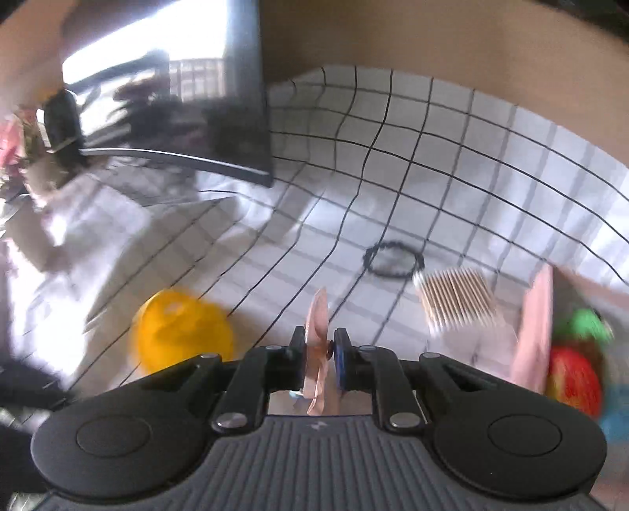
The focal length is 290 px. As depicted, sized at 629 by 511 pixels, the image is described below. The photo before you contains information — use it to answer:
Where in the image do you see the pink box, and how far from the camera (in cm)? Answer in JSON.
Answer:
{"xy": [535, 322], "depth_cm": 20.6}

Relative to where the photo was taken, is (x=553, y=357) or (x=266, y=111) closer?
(x=553, y=357)

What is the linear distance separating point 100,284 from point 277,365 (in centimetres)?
31.7

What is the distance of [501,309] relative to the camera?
0.259 meters

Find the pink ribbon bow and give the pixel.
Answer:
(317, 346)

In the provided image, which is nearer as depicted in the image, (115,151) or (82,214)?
(82,214)

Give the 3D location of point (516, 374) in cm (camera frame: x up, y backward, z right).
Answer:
(-9.4, -19.9, 17.5)

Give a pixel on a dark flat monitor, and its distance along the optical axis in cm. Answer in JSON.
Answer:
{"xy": [204, 130], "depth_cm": 30.7}

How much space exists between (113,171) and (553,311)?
27.27 inches

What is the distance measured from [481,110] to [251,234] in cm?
30.9

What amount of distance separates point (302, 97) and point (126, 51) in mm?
301

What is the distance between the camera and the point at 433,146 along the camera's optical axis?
283 millimetres

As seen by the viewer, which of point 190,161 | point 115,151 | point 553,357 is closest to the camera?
point 553,357

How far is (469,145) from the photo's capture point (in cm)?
26.6

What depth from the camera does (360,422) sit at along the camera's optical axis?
6.1 centimetres

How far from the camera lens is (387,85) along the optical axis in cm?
29.0

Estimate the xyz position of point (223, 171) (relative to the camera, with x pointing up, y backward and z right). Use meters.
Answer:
(0.114, -0.332, -0.111)

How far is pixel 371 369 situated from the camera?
94 mm

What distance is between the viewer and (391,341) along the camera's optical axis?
25.4cm

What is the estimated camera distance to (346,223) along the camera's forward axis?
333mm
